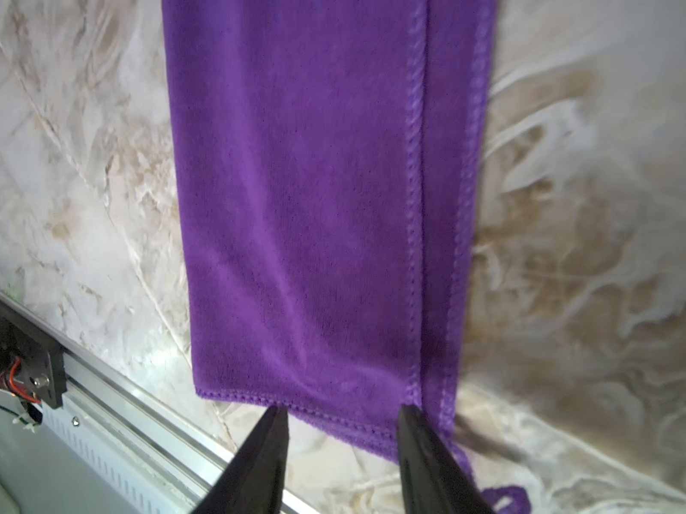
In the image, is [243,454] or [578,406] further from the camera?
[578,406]

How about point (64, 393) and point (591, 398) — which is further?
point (64, 393)

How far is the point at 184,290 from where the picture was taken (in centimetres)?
18.9

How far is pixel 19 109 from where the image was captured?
0.789 ft

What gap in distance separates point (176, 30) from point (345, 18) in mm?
96

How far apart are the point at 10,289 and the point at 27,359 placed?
82 mm

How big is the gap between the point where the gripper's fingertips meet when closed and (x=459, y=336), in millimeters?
55

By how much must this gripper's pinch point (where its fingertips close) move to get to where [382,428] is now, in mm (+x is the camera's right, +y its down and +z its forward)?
(17, 23, 37)

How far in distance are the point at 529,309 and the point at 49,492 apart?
1.916 ft

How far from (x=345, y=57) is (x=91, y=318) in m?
0.284

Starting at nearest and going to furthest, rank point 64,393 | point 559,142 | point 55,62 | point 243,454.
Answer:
point 243,454, point 559,142, point 55,62, point 64,393

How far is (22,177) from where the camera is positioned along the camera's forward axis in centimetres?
25.9

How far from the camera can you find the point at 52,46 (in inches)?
8.08

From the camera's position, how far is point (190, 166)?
6.17 inches

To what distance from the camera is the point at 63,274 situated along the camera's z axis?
0.847 feet

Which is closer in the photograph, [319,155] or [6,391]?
[319,155]

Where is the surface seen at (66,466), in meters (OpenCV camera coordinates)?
(-0.315, 0.223, 0.331)

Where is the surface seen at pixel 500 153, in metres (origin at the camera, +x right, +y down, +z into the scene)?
(0.056, -0.034, 0.101)

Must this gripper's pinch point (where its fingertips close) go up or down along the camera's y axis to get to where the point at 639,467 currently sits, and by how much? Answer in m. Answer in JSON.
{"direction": "down", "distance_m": 0.018}

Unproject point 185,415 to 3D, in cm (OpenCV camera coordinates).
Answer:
(-11.6, 10.9, 21.3)

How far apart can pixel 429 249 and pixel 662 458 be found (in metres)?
0.100

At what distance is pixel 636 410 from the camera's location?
98 millimetres

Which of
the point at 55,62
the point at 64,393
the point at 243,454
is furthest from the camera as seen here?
the point at 64,393

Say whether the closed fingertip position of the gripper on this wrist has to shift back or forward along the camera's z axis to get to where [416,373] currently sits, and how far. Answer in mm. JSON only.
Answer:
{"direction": "forward", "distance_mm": 28}

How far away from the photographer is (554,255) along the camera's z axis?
0.328 ft

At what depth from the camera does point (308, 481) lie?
0.170m
